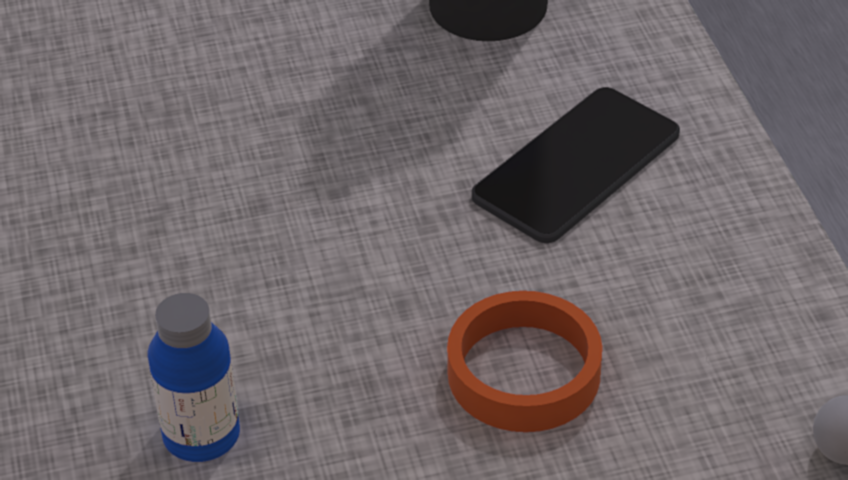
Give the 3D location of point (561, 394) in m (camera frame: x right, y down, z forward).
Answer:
(0.080, 0.090, 1.118)

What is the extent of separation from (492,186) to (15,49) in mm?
379

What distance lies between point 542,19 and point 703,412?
38.5cm

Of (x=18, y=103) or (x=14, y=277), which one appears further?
(x=18, y=103)

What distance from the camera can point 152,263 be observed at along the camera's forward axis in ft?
4.051

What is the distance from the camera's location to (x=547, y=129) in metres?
1.307

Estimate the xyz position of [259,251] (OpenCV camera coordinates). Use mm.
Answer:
(-107, 7, 1241)

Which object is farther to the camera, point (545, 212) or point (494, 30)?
point (494, 30)

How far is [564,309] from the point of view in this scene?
1.166m

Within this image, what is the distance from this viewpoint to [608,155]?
4.224 feet

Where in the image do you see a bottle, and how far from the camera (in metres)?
(192, 380), 1.068 metres

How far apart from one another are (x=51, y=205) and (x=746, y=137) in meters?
0.472

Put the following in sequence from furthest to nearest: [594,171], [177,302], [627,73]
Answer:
[627,73]
[594,171]
[177,302]

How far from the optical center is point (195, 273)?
1227mm

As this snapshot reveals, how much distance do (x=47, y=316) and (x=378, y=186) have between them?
0.236 m

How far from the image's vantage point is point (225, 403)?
1.096 m

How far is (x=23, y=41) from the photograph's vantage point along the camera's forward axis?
1.399 metres

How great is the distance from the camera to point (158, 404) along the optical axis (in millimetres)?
1097
